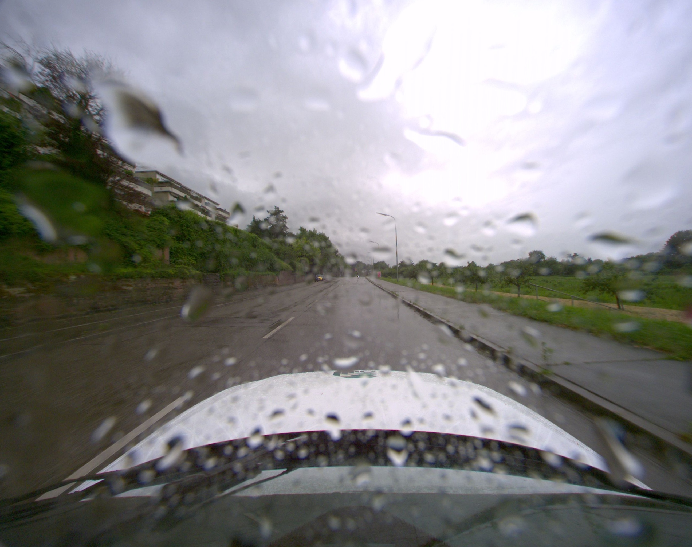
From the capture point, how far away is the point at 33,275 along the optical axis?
25.4 ft

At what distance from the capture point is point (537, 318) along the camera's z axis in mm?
6958

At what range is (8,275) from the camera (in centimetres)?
724

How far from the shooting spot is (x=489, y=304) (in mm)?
9931

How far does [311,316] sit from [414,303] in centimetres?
489

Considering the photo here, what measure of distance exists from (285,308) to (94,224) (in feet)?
27.1

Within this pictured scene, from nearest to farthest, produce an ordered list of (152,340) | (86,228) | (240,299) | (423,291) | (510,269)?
(152,340), (86,228), (240,299), (423,291), (510,269)

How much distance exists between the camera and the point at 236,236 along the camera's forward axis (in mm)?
23789

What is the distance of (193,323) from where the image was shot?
8084 mm

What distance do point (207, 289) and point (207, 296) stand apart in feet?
1.62

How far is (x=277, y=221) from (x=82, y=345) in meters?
67.9

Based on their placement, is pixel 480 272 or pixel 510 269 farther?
pixel 480 272

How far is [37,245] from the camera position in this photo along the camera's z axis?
8780 mm

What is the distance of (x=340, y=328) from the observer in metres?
7.08

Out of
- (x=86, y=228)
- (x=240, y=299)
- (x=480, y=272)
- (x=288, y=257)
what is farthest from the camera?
(x=288, y=257)

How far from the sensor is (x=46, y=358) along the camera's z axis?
4914 mm

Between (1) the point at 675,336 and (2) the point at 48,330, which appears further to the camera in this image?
(2) the point at 48,330

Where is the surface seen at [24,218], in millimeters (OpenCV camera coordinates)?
(-10142, -1650, 8056)

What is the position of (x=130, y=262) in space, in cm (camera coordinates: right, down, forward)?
(-1021, -41, 1198)

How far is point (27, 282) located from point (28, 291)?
0.93 ft

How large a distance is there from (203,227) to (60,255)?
411 inches

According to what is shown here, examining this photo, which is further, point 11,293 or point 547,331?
point 11,293

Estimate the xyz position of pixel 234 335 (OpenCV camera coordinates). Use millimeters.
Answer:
(-2959, 1576, 6562)
